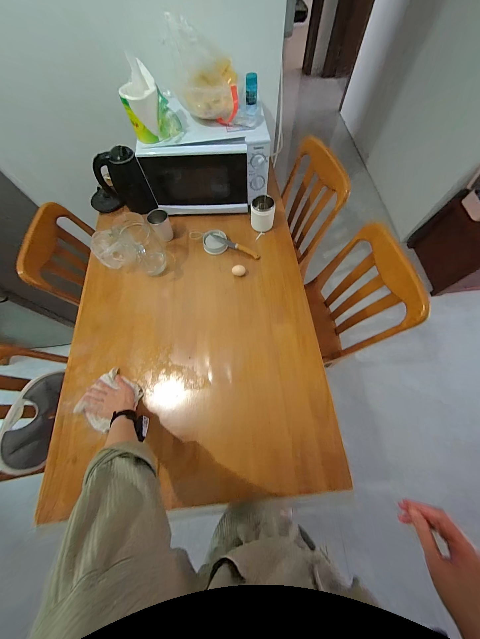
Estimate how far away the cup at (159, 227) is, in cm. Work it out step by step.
Endpoints: (152, 210), (171, 240)
True size ≈ 14.1 cm
Apparent size = √((171 − 152)² + (240 − 210)²) = 36 px
Focal length ≈ 210 px
Depth = focal length × true size / apparent size = 210 × 14.1 / 36 = 82.2 cm
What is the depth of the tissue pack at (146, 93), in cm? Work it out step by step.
Endpoints: (126, 53), (169, 140)
True size ≈ 30.0 cm
Apparent size = √((169 − 126)² + (140 − 53)²) = 97 px
Depth = focal length × true size / apparent size = 210 × 30.0 / 97 = 64.9 cm
